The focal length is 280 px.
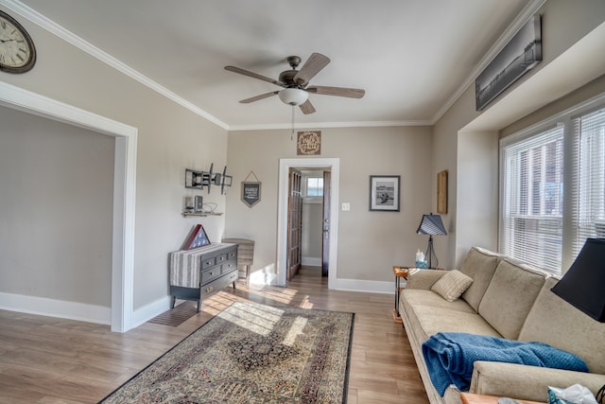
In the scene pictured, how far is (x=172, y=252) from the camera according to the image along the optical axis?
351 cm

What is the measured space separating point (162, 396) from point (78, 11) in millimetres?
2730

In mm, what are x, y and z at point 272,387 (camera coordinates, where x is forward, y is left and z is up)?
(2021, 212, -1318)

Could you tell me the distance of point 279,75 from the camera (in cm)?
276

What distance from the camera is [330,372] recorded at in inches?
87.7

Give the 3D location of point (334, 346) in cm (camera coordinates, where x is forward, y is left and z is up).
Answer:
(262, -29, -133)

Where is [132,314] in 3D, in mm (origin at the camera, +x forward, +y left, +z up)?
(2938, 1754, -1163)

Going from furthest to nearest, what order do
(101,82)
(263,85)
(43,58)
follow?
(263,85)
(101,82)
(43,58)

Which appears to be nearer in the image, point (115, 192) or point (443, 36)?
point (443, 36)

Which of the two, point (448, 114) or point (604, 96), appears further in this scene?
point (448, 114)

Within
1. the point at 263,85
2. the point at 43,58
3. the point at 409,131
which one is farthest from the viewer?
the point at 409,131

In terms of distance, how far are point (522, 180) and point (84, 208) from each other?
4.48 m

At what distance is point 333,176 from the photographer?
4535 millimetres

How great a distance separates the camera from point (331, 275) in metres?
4.51

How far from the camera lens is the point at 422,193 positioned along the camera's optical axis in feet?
14.1

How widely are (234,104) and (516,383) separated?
3768 millimetres

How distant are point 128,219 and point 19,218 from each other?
166cm

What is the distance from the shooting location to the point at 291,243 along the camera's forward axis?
4.98 metres

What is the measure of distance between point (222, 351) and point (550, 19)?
3.30 metres

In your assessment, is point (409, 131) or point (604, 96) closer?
point (604, 96)

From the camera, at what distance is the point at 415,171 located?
14.2 feet

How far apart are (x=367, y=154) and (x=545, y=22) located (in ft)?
9.25

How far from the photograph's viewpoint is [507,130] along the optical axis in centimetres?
289
